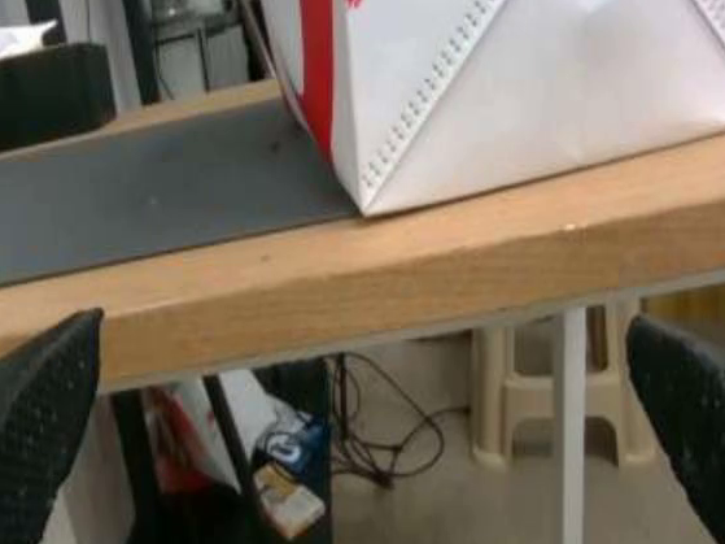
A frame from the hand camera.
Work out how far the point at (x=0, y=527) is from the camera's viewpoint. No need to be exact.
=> around 0.08 m
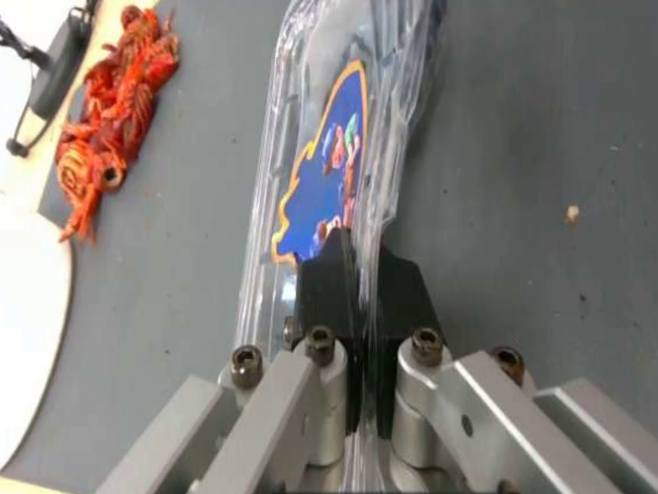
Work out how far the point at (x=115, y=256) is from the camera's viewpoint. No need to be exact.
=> around 0.32 m
